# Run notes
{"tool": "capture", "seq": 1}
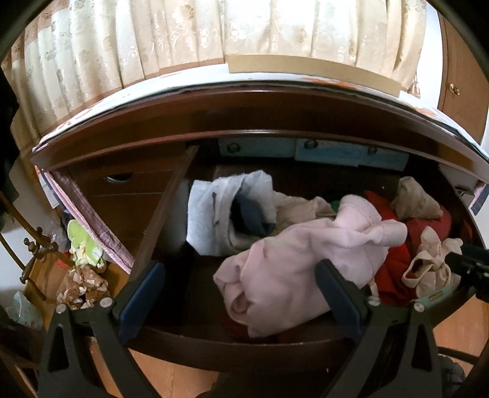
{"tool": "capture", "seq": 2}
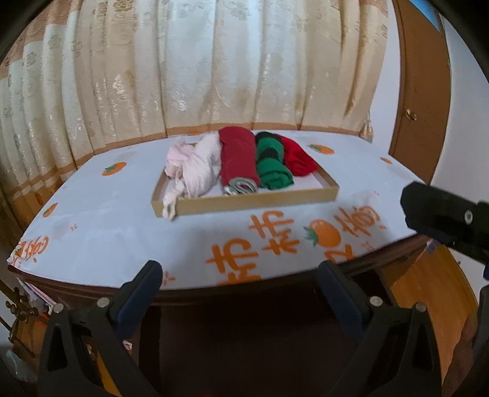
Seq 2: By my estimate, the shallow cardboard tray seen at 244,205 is 282 millimeters from the camera.
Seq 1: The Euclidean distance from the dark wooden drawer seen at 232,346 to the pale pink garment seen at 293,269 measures 59 millimeters.
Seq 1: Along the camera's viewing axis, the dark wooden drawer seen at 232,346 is 72 millimeters out.
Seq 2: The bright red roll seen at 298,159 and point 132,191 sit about 340 millimeters from each other.
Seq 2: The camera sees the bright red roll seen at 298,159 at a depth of 344 millimeters.
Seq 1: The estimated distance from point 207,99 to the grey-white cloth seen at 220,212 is 102 millimeters.
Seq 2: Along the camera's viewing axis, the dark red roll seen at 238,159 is 289 millimeters out.
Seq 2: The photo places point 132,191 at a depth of 339 millimeters.
